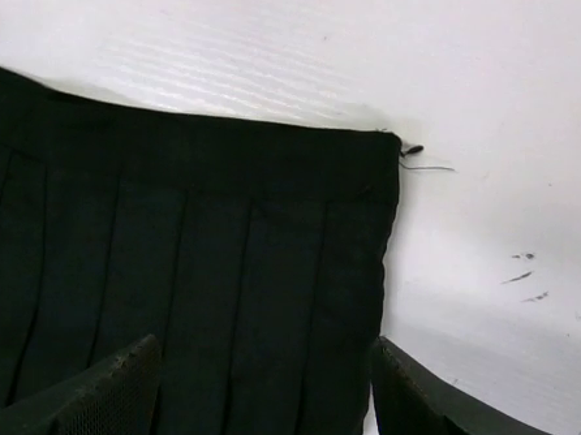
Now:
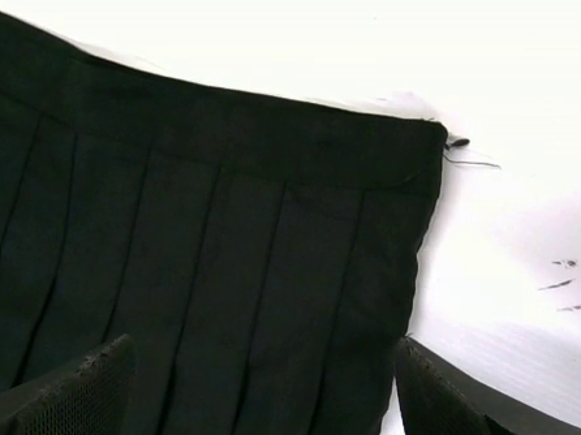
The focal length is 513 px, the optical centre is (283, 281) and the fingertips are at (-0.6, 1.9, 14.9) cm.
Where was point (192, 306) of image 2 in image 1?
[172, 325]
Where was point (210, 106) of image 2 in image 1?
[174, 131]
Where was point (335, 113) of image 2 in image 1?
[294, 130]
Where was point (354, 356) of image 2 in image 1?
[332, 361]
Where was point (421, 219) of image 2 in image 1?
[383, 225]
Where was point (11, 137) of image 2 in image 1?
out of view
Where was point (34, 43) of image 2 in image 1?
[1, 84]
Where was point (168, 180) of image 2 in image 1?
[139, 206]
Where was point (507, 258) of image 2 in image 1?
[469, 256]
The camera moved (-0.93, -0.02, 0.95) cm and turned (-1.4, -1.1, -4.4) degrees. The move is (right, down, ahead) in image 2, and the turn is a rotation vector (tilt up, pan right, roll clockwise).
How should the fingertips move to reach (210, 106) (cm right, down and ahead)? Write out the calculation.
Match in image 1: (174, 131)
Lens distortion: small
With the camera's turn undone = (174, 131) rotated by (1.4, 1.1, 4.4) degrees = (196, 110)
Shift in x = 196 - 210 = -14 px
Pixels from centre = 196 - 283 = -87 px
Depth = (focal length * move right - pixels from centre * move ahead) / shift = (513 * (-0.93) - (-87) * 0.95) / (-14) = (-477.09 - (-82.65)) / (-14) = -394.44 / (-14) = 28.2 cm
Right of the camera: about -4.1 cm
Down from the camera: about -9.7 cm
Offset = (right, down, depth) - fingertips = (-4.1, -9.7, 28.2) - (-0.6, 1.9, 14.9) = (-3.5, -11.6, 13.3) cm
Is that point where the fingertips would close? no
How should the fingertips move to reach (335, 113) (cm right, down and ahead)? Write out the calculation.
Match in image 1: (294, 130)
Lens distortion: small
With the camera's turn undone = (294, 130) rotated by (1.4, 1.1, 4.4) degrees = (316, 118)
Shift in x = 316 - 335 = -19 px
Pixels from centre = 316 - 283 = 33 px
Depth = (focal length * move right - pixels from centre * move ahead) / shift = (513 * (-0.93) - 33 * 0.95) / (-19) = (-477.09 - 31.35) / (-19) = -508.44 / (-19) = 26.8 cm
Right of the camera = (x - centre x) * depth / focal length = (335 - 283) * 26.8 / 513 = 2.7 cm
Down from the camera = (y - centre y) * depth / focal length = (113 - 281) * 26.8 / 513 = -8.8 cm
Offset = (right, down, depth) - fingertips = (2.7, -8.8, 26.8) - (-0.6, 1.9, 14.9) = (3.3, -10.7, 11.9) cm
Is that point where the fingertips would close? no
